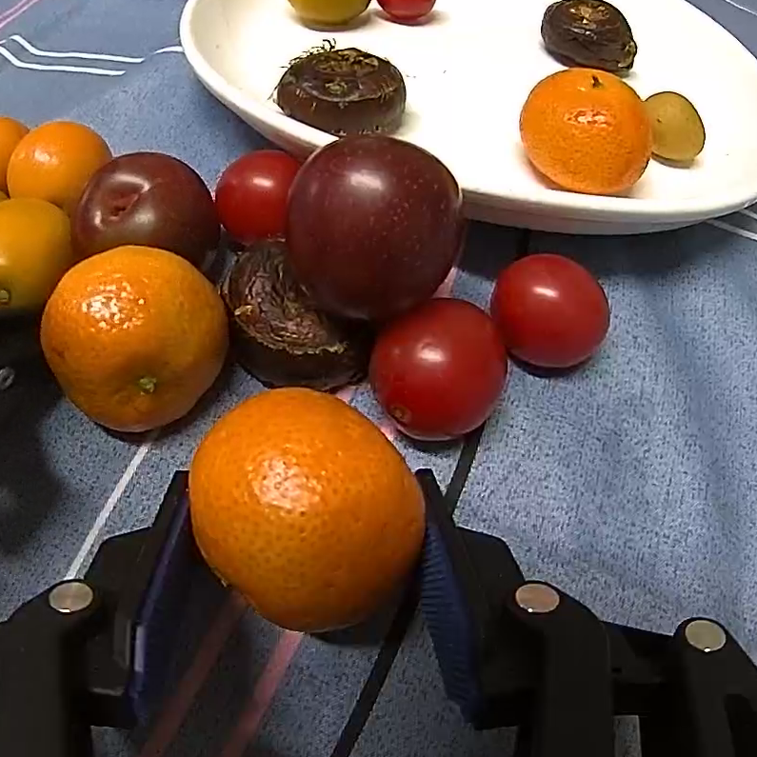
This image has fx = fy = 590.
To approach the red tomato near <440, 363> from the side facing the mandarin near <308, 513>, do I come in from the left or right, in the camera view? Format: JSON
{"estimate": "left"}
Which way could the dark brown fruit near <587, 31> slide in the image and risk hitting the red tomato near <440, 363>, left or right? Format: JSON
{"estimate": "left"}
If you read the image row by row starting at the bottom edge, which of the dark brown fruit near <587, 31> or the mandarin near <308, 513> comes up first? Format: JSON
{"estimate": "the mandarin"}
Approaching the dark brown fruit near <587, 31> to sweep it over to the mandarin near <308, 513>: come at it from the right or left, in camera terms? Format: JSON
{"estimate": "right"}
Suppose the red tomato near <440, 363> and the dark brown fruit near <587, 31> were aligned directly in front of the lens, one behind the other. Which would be hidden, the red tomato near <440, 363> or the dark brown fruit near <587, 31>? Format: JSON
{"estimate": "the dark brown fruit"}
Counting pixel rows from the top of the image, which of the red tomato near <440, 363> or the mandarin near <308, 513> has the higher row index? Format: JSON
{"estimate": "the mandarin"}
